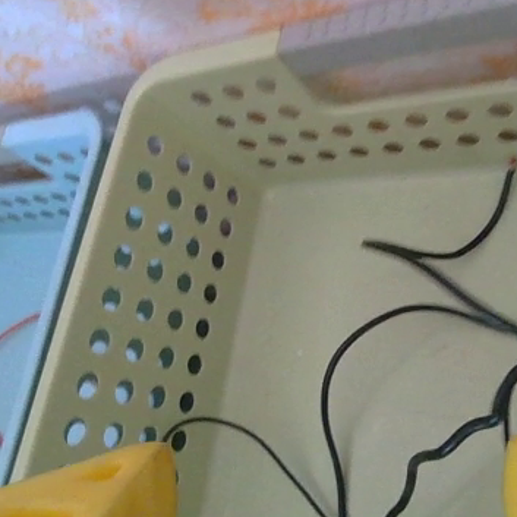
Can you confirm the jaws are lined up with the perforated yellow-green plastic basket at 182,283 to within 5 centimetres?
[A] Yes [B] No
[B]
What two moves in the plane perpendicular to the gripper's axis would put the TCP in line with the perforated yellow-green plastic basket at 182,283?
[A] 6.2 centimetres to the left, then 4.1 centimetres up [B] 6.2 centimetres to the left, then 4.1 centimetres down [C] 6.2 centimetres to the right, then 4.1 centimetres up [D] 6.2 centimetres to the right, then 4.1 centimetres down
[B]
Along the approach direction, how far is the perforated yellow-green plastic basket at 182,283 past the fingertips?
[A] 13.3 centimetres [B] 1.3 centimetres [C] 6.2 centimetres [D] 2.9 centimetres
[A]
